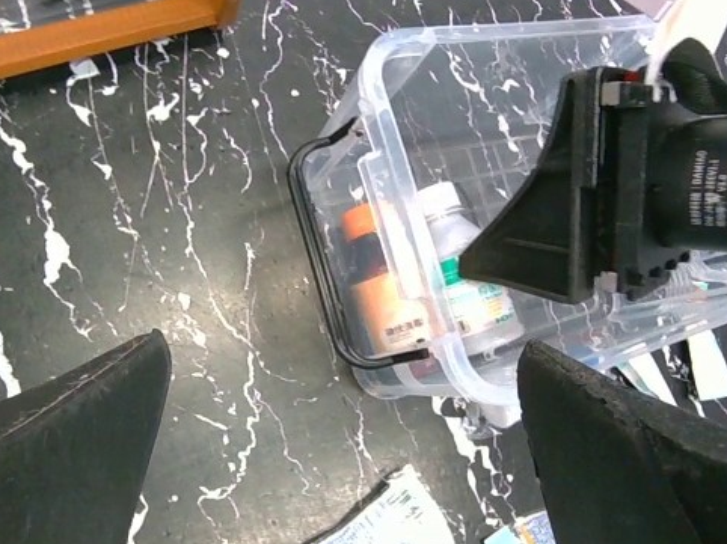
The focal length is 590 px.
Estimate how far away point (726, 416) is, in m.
0.433
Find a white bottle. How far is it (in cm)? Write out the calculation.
Location: (483, 311)
Edges: (428, 188), (498, 346)
Apparent size = √((498 - 428)² + (346 - 188)²) = 173 px
True size ≈ 9.9 cm
Depth = focal length · true size / apparent size = 590 · 9.9 / 173 = 33.8 cm
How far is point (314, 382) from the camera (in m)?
0.334
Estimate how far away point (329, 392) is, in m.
0.335
